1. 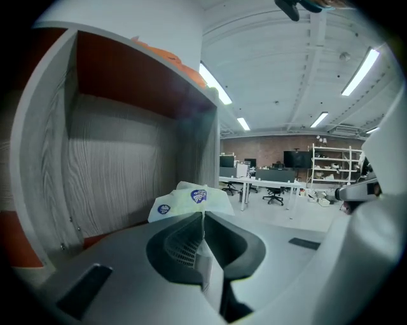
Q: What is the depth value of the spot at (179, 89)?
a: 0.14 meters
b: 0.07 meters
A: a
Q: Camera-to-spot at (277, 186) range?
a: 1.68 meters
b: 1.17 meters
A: a
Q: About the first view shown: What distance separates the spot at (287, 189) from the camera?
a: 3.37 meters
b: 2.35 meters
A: a
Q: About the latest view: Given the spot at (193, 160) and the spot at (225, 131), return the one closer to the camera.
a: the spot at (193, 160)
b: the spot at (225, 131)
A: a
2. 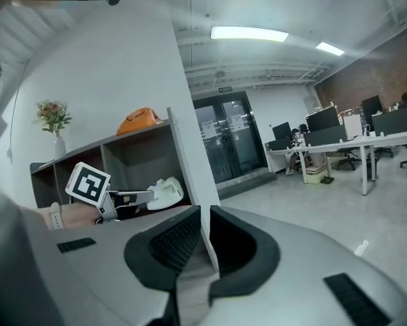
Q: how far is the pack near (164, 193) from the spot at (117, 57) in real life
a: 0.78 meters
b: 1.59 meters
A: a
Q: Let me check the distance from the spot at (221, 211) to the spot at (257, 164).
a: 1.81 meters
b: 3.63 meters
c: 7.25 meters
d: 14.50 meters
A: b
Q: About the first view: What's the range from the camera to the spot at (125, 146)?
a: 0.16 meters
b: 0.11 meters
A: a
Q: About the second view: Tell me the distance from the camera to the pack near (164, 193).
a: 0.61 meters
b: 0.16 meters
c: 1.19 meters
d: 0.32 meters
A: d
